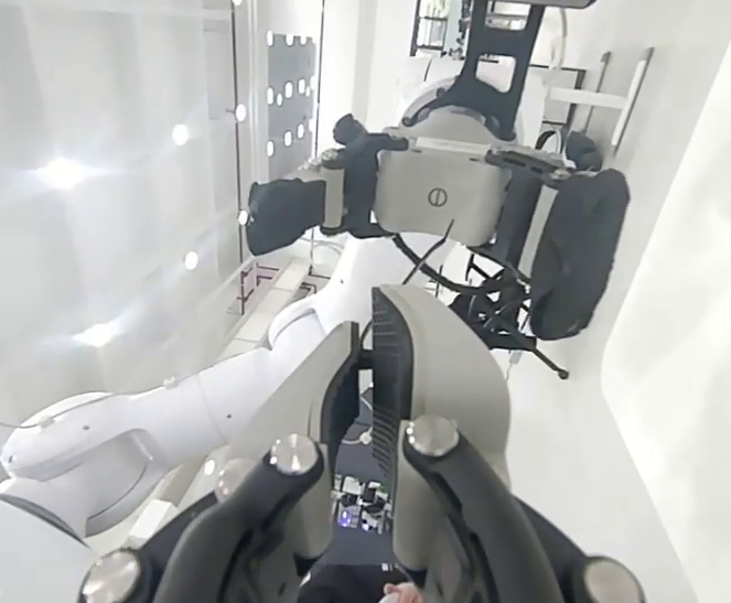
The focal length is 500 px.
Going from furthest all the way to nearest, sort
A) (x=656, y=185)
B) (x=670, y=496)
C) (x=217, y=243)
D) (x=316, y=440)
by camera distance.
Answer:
1. (x=217, y=243)
2. (x=656, y=185)
3. (x=670, y=496)
4. (x=316, y=440)

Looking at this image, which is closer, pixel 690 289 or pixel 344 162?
pixel 344 162

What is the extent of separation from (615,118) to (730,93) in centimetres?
255.8

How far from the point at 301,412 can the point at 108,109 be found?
5.34 metres

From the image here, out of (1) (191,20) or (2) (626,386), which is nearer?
(2) (626,386)

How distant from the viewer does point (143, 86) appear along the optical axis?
489.8 cm

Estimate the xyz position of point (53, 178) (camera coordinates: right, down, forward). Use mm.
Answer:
(-2616, -1026, 4130)

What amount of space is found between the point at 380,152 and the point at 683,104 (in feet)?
7.39

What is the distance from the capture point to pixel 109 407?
1.700 feet

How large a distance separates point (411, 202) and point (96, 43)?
526.2cm

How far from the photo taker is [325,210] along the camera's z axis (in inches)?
8.80

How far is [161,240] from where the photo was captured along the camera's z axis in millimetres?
5381

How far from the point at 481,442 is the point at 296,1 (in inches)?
290.24

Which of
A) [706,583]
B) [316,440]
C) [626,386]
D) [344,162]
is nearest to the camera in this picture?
[316,440]

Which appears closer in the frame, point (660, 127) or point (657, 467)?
point (657, 467)

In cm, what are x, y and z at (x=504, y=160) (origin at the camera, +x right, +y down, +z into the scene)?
(6.2, -6.2, 22.0)

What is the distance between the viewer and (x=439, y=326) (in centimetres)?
10.7

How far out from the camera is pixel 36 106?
3.94 metres

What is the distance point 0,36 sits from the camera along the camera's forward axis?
363.4 cm

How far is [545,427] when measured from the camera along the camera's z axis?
2.85 m

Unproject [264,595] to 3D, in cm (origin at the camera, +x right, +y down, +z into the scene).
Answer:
(-1.6, 4.7, 7.6)

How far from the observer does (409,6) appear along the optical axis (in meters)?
6.11

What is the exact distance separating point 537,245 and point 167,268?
581.1cm
